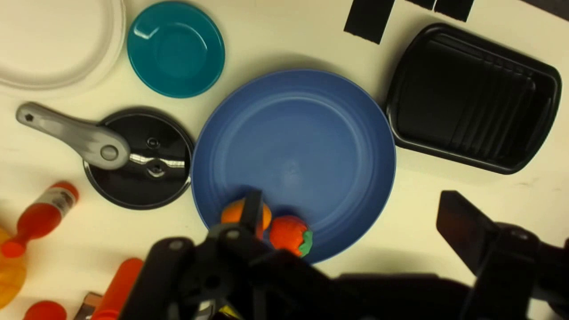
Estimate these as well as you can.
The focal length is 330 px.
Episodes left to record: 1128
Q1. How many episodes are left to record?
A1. There are 1128 episodes left to record.

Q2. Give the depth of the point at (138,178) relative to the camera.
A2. 376 millimeters

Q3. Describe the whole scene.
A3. A pale table is seen from above, with a large blue plate in the middle holding a red item and an orange one. Around it are a small teal dish, a white plate, a black tray and a round black item with a grey handle. Dark gripper parts fill the bottom edge, and red and orange objects sit at the lower left.

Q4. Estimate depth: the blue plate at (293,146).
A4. 411 millimeters

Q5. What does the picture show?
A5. It shows a robot gripper above a pale table with plates, a black tray and other kitchen items, some of which look like toys.

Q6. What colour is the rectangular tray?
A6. The rectangular tray is black.

